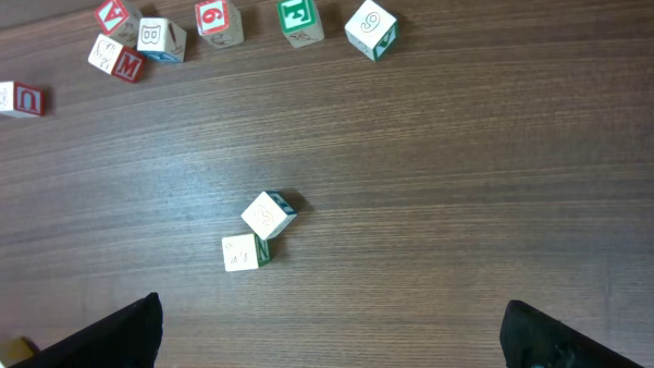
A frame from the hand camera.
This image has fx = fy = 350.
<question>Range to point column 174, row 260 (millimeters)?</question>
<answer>344 millimeters.</answer>
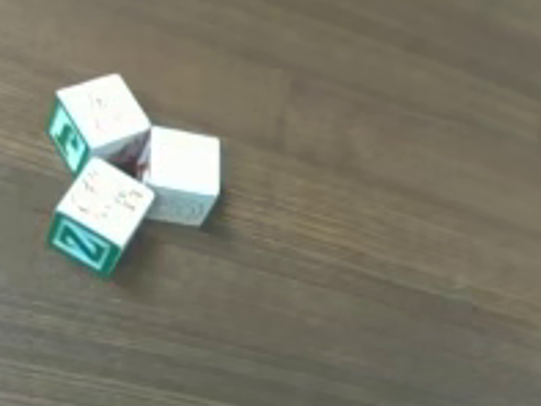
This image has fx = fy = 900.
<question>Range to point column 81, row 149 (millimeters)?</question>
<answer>375 millimeters.</answer>
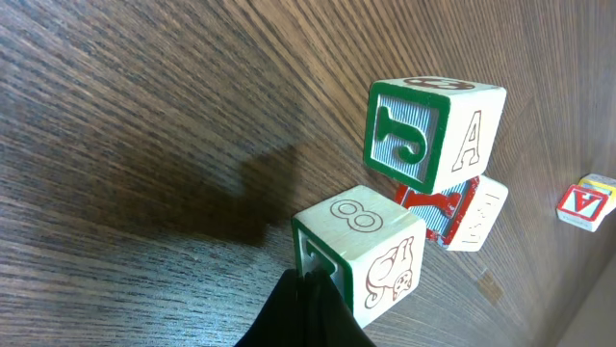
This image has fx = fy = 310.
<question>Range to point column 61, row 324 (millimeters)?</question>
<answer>73 millimeters.</answer>
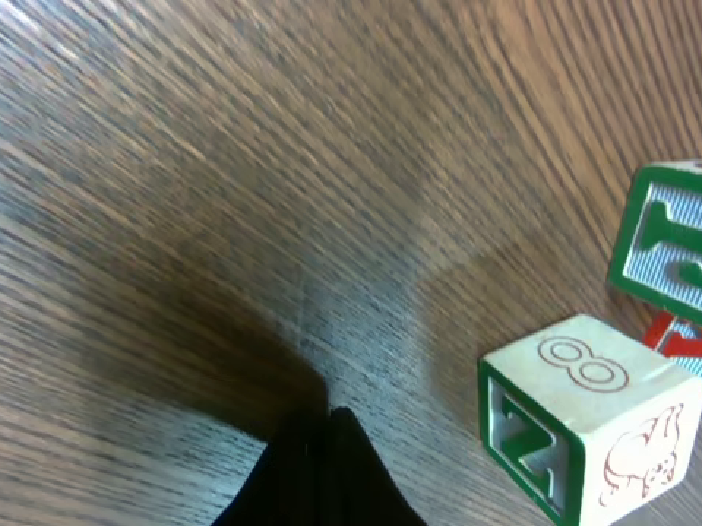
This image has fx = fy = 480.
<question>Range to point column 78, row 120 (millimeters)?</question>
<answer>62 millimeters.</answer>
